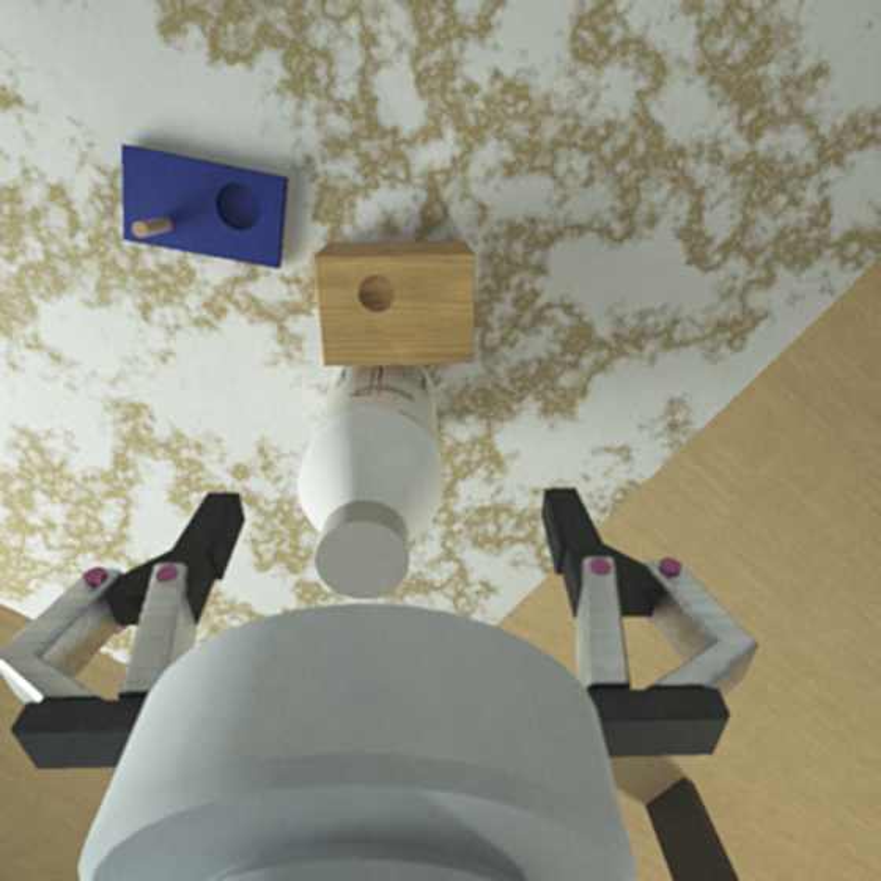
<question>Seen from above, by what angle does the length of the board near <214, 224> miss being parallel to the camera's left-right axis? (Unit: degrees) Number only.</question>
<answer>11</answer>
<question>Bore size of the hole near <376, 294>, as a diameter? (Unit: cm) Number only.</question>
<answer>1.6</answer>
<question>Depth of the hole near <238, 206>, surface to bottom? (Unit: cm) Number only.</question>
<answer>0.7</answer>
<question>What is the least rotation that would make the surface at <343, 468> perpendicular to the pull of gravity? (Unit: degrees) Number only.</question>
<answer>64</answer>
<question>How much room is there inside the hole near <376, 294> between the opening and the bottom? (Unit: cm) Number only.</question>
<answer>0.4</answer>
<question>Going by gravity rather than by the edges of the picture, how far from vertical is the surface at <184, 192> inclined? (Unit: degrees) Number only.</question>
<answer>90</answer>
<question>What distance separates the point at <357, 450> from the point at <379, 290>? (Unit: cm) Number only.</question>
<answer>8.4</answer>
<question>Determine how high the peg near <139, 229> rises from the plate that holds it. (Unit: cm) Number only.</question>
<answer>2.9</answer>
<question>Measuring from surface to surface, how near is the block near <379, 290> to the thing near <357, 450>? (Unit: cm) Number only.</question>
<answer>0.4</answer>
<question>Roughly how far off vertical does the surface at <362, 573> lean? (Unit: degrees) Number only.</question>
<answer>90</answer>
